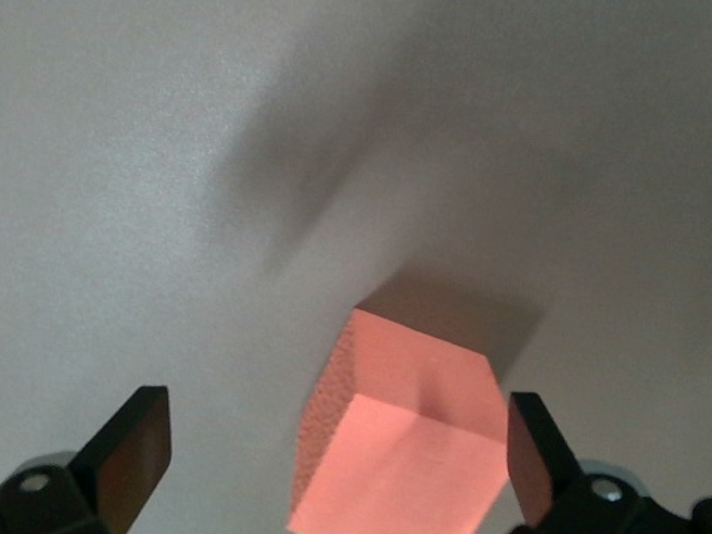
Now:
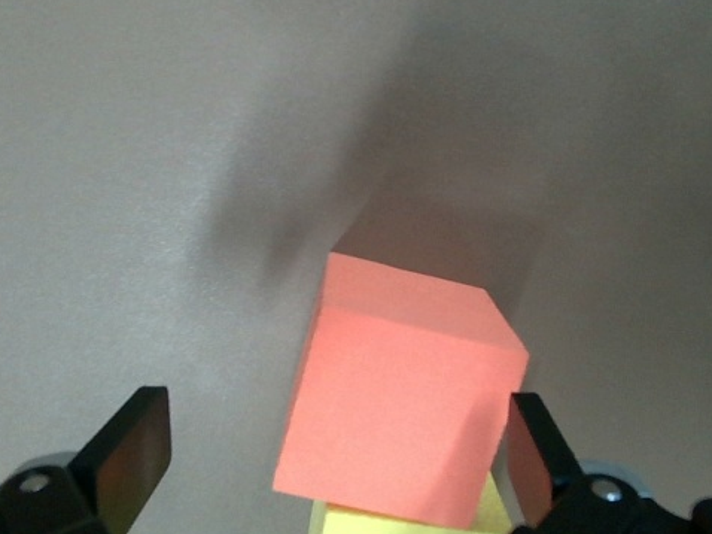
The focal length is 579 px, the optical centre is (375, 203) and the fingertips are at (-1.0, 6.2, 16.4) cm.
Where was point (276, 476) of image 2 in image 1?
[292, 520]
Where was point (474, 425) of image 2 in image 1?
[469, 505]
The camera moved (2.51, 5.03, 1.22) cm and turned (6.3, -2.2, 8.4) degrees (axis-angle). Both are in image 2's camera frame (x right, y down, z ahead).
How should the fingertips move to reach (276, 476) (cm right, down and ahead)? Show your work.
Same point in image 1: (292, 520)
Lens distortion: small
With the camera's turn undone = (292, 520) rotated by (-6.3, 2.2, -8.4) degrees = (365, 615)
Disparity in y = 615 - 476 = 139 px
Pixels from centre = 615 - 203 = 412 px
Depth = (focal length * move down - pixels from centre * move ahead) / disparity = (579 * 5.03 - 412 * 1.22) / 139 = (2912.37 - 502.64) / 139 = 2409.73 / 139 = 17.3 cm
Right of the camera = (x - centre x) * depth / focal length = (276 - 375) * 17.3 / 579 = -3.0 cm
Down from the camera = (y - centre y) * depth / focal length = (476 - 203) * 17.3 / 579 = 8.2 cm
From the fingertips = (right, down, depth) - fingertips = (-3.0, 8.2, 17.3) - (-1.0, 6.2, 16.4) = (-2.0, 2.0, 0.9) cm
Would closing now pinch that exact spot? no
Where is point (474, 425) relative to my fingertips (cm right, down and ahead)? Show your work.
Same point in image 1: (469, 505)
Lens distortion: small
With the camera's turn undone = (469, 505) rotated by (-6.3, 2.2, -8.4) degrees = (550, 574)
Disparity in y = 574 - 425 = 149 px
Pixels from centre = 574 - 203 = 371 px
Depth = (focal length * move down - pixels from centre * move ahead) / disparity = (579 * 5.03 - 371 * 1.22) / 149 = (2912.37 - 452.62) / 149 = 2459.75 / 149 = 16.5 cm
Right of the camera = (x - centre x) * depth / focal length = (474 - 375) * 16.5 / 579 = 2.8 cm
Down from the camera = (y - centre y) * depth / focal length = (425 - 203) * 16.5 / 579 = 6.3 cm
From the fingertips = (right, down, depth) - fingertips = (2.8, 6.3, 16.5) - (-1.0, 6.2, 16.4) = (3.8, 0.1, 0.1) cm
Would closing now pinch that exact spot? maybe
